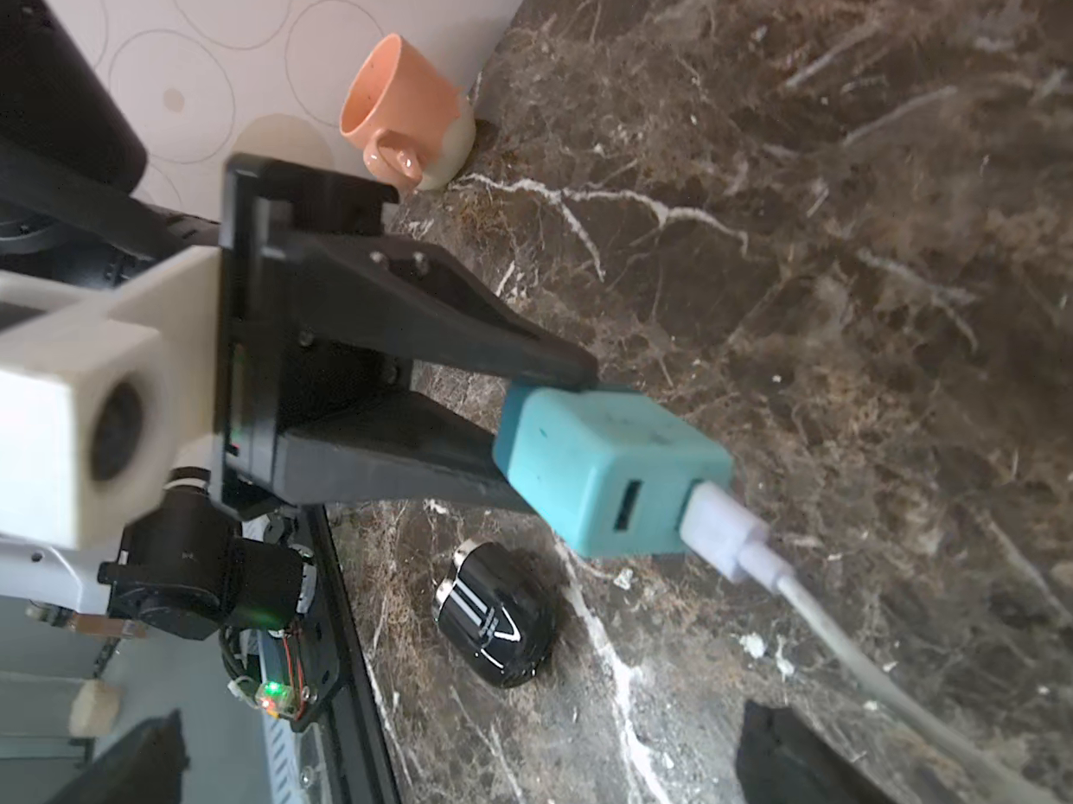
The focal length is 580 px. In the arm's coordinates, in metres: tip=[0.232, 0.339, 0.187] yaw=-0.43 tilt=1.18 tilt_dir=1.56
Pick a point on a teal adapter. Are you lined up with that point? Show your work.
Teal adapter: at (602, 458)
Where the gripper would land, going straight down: (823, 772)
Gap right in the picture ≈ 0.020 m, after correcting for the viewing angle (in raw pixels, the point is left of the landing spot)
Gap up in the picture ≈ 0.049 m
Picture right, in the arm's axes = (cos(yaw), sin(yaw)) = (cos(-0.43), sin(-0.43)) = (0.909, -0.417)
Picture up, in the arm's axes = (-sin(yaw), cos(yaw)) = (0.417, 0.909)
Move = gap right · picture right + gap up · picture up = 0.020 · (0.909, -0.417) + 0.049 · (0.417, 0.909) = (0.039, 0.036) m
New position = tip + move = (0.232, 0.339) + (0.039, 0.036) = (0.271, 0.375) m
Length of the move = √(0.039² + 0.036²) = 0.053 m
Lined up (within 0.02 m)? 0.053 ≥ 0.02, so no
